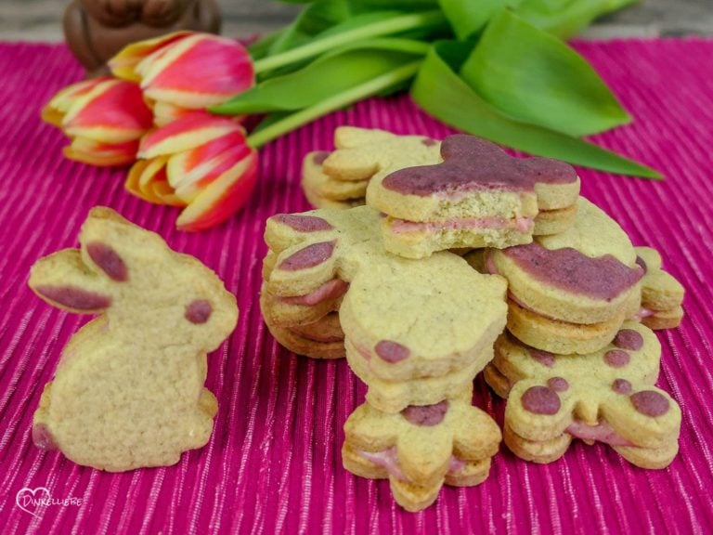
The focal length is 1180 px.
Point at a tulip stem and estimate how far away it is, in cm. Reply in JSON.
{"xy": [349, 37], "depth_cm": 46.6}
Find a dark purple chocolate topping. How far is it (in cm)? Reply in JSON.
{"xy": [477, 169], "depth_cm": 32.6}
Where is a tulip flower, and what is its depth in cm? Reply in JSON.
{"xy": [185, 71], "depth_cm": 41.3}
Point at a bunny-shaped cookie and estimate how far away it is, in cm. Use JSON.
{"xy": [131, 348], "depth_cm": 31.1}
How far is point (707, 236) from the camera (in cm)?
41.9
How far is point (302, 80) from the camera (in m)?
0.449
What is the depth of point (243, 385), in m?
0.350
